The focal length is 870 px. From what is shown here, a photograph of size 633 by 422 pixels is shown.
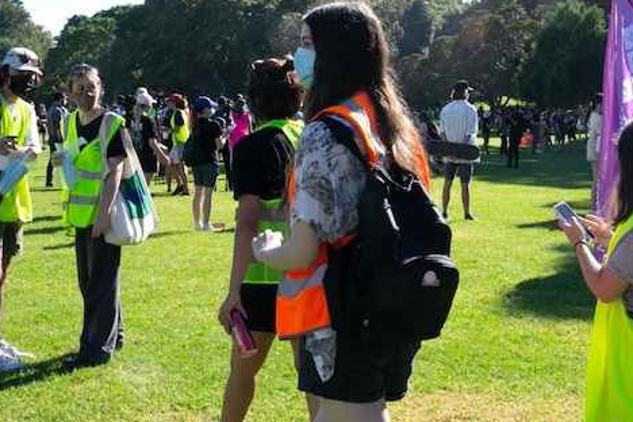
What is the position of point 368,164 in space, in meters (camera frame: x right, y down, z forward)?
(0.15, -0.13, 2.47)

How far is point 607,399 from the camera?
3247mm

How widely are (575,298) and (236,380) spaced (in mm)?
4824

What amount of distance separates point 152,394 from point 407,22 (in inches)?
2734

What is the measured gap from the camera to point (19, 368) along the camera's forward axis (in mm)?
6056

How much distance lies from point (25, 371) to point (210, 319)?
174 cm

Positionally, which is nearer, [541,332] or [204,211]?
[541,332]

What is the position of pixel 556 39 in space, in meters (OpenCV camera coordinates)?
(11.82, -8.42, 42.11)

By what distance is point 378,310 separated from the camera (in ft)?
8.04

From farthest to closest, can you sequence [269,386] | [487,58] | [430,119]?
[487,58]
[430,119]
[269,386]

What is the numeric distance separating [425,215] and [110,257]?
12.8ft

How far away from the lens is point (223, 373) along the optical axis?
5.94 m

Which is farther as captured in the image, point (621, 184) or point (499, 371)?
point (499, 371)

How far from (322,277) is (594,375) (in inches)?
55.0

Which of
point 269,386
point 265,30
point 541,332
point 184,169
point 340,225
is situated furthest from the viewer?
point 265,30

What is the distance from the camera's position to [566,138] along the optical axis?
139 ft

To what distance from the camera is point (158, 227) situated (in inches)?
503

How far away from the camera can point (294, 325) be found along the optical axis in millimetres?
2594

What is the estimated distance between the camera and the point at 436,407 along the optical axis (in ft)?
17.2

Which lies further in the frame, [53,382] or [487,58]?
[487,58]

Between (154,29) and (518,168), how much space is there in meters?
47.1

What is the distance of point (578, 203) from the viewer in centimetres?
1668

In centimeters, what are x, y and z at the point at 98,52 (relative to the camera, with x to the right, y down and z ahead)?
(-1943, -1420, 7827)
